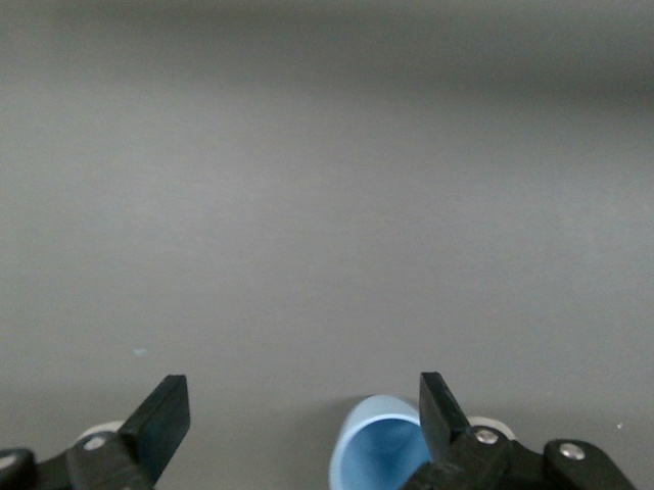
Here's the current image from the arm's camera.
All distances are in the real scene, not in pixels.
- spatial distance the spot at (542,248) to the spot at (91,355): 43.6 centimetres
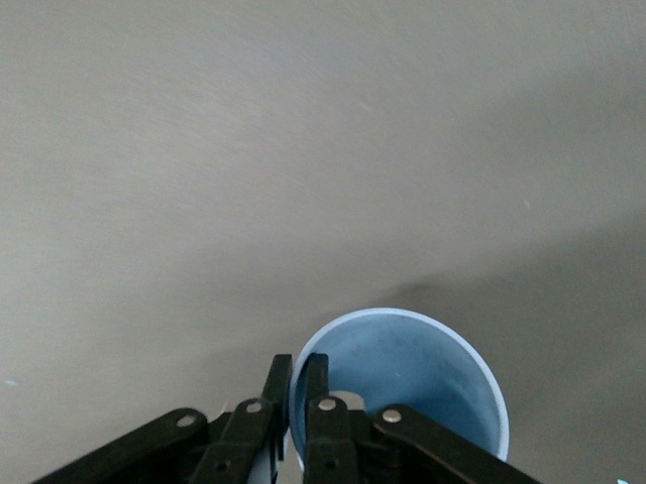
- spatial distance the spot at (125,150) to the spot at (266,33): 10.2 centimetres
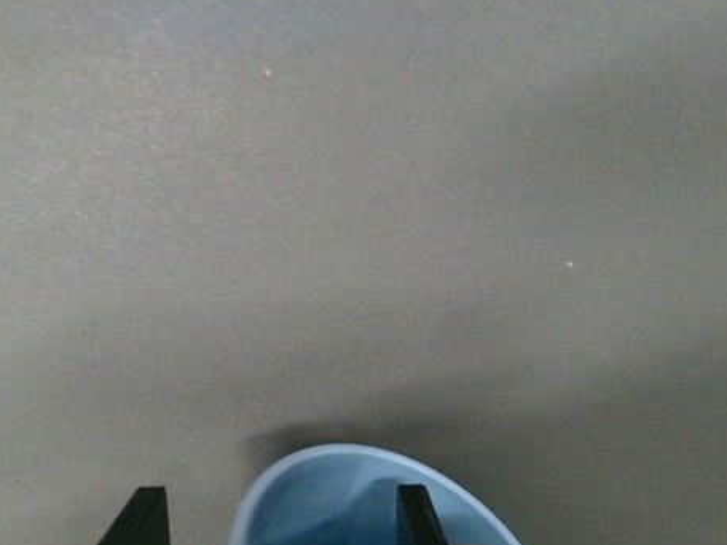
- spatial distance the spot at (707,3) to the spot at (206,203): 12.0 centimetres
